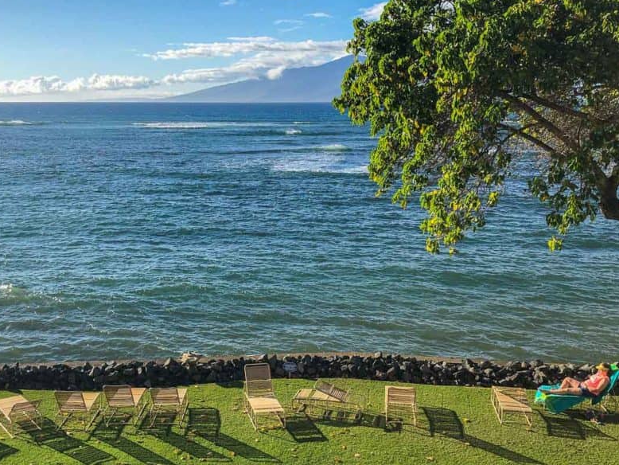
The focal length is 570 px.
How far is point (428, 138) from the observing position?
503 inches

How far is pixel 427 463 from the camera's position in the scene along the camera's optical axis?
36.6 feet

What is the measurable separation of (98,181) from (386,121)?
53030 millimetres

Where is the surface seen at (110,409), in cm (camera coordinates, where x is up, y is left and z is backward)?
(-416, 468, -1280)

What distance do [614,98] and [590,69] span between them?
2850 mm

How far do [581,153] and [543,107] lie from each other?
3.18m

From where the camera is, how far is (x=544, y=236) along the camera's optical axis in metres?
36.3

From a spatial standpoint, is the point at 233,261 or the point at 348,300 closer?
the point at 348,300

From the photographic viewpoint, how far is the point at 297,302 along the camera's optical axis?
80.0 feet

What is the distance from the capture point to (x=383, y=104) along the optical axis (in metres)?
13.0

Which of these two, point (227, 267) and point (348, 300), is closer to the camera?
point (348, 300)

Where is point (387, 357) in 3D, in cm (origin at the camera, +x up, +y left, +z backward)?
(-346, -211, -1565)

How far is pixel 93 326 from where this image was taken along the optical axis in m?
21.4

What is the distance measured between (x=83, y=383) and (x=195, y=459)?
5.02 m

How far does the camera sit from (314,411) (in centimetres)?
1314

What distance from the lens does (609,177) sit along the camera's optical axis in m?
12.9

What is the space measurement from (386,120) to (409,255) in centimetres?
1887

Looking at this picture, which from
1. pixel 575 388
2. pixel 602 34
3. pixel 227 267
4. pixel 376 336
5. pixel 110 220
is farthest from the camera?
pixel 110 220

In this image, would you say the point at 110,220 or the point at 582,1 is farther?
the point at 110,220

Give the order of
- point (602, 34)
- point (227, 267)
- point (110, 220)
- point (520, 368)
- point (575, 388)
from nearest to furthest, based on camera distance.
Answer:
point (602, 34) → point (575, 388) → point (520, 368) → point (227, 267) → point (110, 220)

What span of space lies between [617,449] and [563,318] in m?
11.9

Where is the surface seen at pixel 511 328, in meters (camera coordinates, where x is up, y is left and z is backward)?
(-3.68, -7.66, -22.12)

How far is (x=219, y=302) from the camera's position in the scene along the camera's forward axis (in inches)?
960
